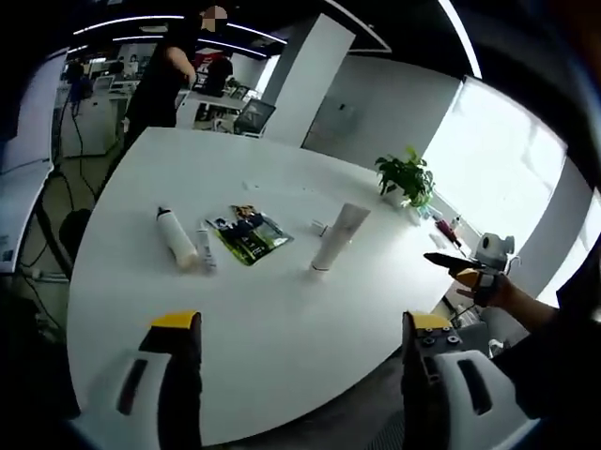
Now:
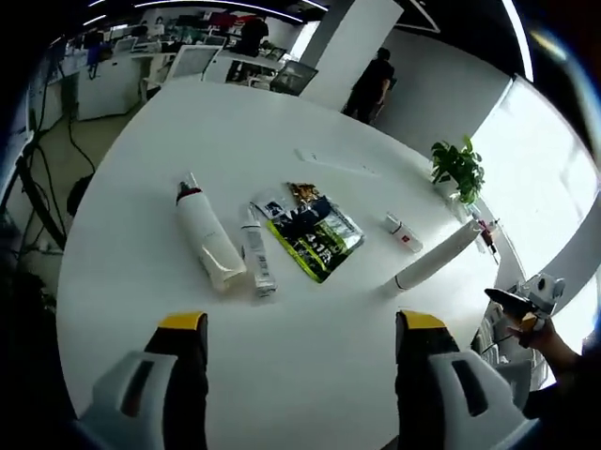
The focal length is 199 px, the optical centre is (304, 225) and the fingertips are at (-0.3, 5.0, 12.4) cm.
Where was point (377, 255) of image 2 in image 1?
[302, 250]
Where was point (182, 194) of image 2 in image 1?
[160, 213]
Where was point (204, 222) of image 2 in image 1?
[173, 227]
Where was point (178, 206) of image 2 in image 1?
[158, 220]
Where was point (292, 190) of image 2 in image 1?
[235, 210]
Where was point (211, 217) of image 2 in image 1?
[178, 226]
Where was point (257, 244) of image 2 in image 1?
[205, 240]
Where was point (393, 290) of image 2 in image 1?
[312, 272]
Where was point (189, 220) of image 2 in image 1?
[164, 227]
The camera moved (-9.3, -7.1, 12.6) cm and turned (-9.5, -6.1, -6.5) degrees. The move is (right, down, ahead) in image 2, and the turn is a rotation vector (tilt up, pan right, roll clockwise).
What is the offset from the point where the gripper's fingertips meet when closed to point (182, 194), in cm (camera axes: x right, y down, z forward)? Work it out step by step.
Same point in image 1: (160, 213)
Lens distortion: too large to triangulate
Depth: about 21.6 cm
Right of the camera: about -15.5 cm
Down from the camera: about -3.9 cm
From the fingertips = (right, down, depth) - fingertips = (-15.5, -3.9, 21.6) - (-0.3, 5.0, 12.4) = (-15.2, -8.9, 9.2) cm
Between the fingers? no
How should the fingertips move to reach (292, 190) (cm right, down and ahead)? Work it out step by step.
Same point in image 1: (235, 210)
Lens distortion: too large to triangulate
Depth: about 35.9 cm
Right of the camera = (x - centre x) * depth / focal length = (292 - 304) * 35.9 / 199 = -2.2 cm
Down from the camera = (y - centre y) * depth / focal length = (190 - 225) * 35.9 / 199 = -6.3 cm
From the fingertips = (right, down, depth) - fingertips = (-2.2, -6.3, 35.9) - (-0.3, 5.0, 12.4) = (-1.9, -11.3, 23.5) cm
Between the fingers? no
